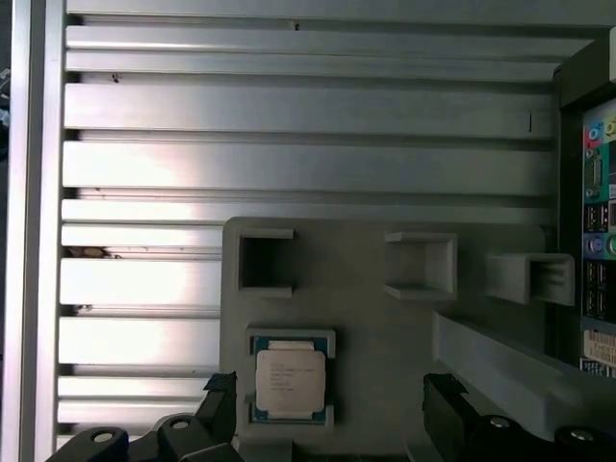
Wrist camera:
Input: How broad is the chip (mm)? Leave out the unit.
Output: 44
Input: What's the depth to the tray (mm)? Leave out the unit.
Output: 252
